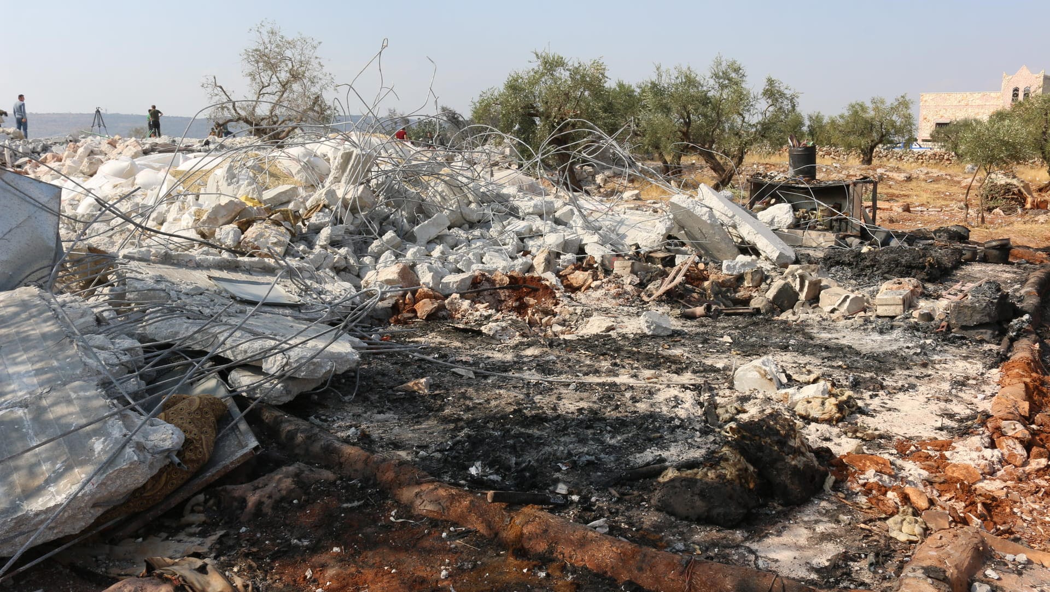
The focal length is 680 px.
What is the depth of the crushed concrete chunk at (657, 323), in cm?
689.1
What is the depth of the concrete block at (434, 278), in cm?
792.2
